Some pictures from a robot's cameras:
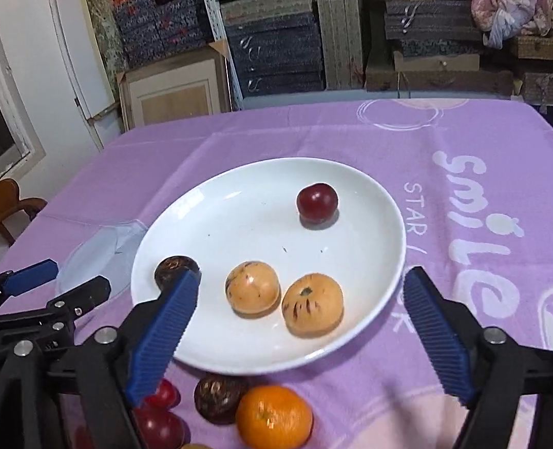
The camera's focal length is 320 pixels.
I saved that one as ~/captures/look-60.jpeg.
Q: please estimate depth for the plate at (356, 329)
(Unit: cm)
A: about 19.4 centimeters
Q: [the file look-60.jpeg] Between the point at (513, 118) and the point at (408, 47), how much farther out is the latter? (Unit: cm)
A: about 56.5 centimeters
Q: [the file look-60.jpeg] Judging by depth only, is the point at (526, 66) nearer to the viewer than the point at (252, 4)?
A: yes
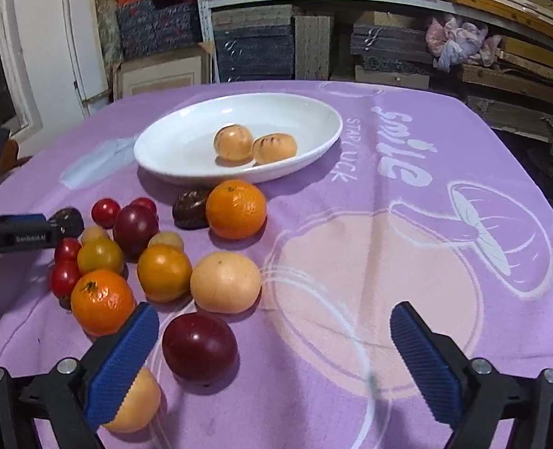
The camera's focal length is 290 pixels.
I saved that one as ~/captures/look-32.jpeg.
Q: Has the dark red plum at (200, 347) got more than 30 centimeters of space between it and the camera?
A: no
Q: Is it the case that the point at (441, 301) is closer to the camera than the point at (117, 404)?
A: no
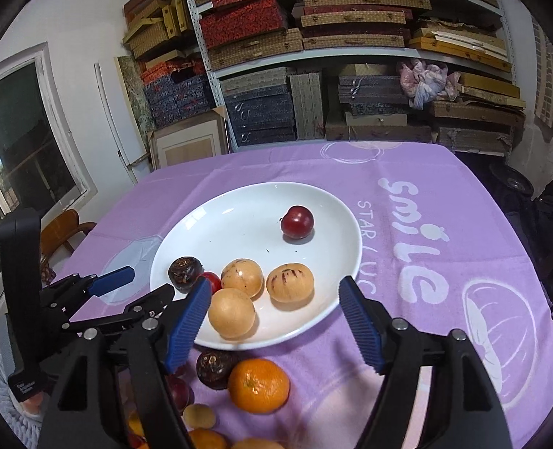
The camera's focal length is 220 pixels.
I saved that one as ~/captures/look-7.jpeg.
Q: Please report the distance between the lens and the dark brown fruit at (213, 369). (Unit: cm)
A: about 15.3 centimeters
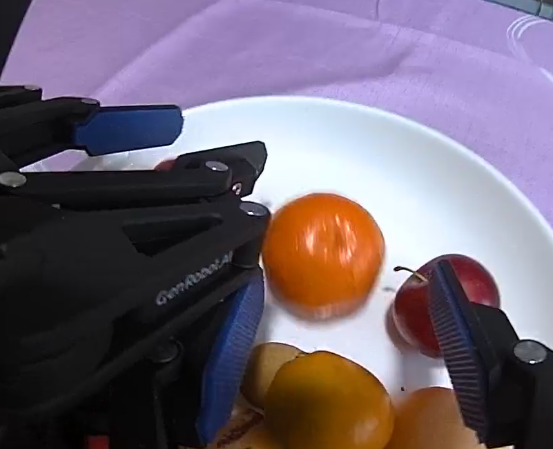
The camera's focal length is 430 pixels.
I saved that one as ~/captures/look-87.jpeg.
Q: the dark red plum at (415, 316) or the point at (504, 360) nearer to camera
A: the point at (504, 360)
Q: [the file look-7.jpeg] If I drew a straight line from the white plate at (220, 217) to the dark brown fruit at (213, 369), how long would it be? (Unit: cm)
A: about 22.7 centimeters
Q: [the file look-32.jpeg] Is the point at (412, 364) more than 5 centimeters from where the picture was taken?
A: yes
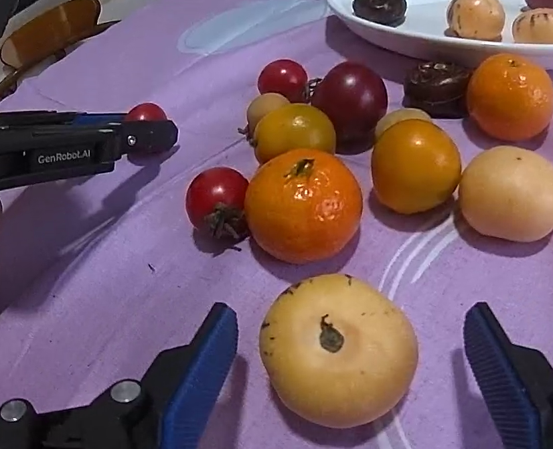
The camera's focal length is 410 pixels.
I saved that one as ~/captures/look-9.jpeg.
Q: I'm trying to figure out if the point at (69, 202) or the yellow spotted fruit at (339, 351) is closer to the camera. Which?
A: the yellow spotted fruit at (339, 351)
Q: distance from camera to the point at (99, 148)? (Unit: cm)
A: about 17.0 centimeters
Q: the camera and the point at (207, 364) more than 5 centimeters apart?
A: yes
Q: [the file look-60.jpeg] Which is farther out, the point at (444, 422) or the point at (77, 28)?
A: the point at (77, 28)
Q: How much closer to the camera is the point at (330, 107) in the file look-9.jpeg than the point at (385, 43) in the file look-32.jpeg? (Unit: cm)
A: 83.5 centimeters
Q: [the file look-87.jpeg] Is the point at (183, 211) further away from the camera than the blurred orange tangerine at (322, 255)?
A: no
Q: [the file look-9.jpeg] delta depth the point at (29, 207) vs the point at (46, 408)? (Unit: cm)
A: about 10.8 centimeters
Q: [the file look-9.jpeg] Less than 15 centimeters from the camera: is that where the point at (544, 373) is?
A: yes
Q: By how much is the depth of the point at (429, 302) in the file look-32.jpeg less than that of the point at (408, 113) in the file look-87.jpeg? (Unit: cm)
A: 8.0 centimeters
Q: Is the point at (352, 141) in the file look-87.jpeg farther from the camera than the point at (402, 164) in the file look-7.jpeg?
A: no
